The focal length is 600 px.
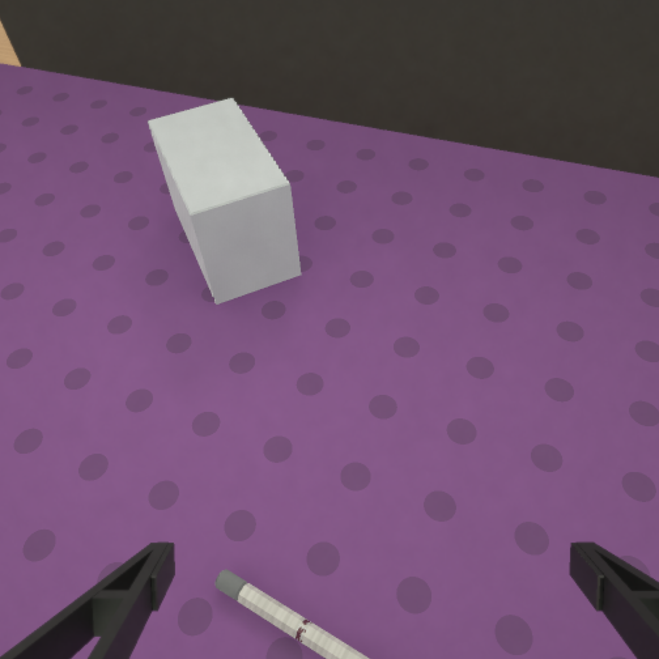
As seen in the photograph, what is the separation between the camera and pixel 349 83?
0.619 meters

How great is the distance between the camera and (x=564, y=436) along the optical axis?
272 mm

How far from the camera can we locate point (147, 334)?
32.1 centimetres

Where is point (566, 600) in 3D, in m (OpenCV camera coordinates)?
(0.090, 0.103, 0.229)

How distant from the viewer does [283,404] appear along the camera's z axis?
0.289m

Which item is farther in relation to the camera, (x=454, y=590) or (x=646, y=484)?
(x=646, y=484)

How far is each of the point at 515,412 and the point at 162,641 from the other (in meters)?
0.178

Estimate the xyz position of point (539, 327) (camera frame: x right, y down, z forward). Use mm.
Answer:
(109, -1, 311)

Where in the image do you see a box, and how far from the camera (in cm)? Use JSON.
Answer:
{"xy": [228, 198], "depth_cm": 28.7}

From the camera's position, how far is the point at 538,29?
1.682 ft

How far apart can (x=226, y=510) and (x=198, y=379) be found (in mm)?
72

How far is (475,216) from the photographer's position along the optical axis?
36.8cm

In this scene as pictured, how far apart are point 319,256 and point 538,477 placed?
171 millimetres

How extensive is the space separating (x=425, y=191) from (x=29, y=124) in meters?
0.314

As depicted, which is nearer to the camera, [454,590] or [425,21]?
[454,590]

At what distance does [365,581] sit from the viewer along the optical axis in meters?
0.236

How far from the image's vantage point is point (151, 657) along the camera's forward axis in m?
0.223

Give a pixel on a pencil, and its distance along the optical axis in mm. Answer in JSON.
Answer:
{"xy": [306, 632], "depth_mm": 219}

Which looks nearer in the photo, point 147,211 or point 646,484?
point 646,484
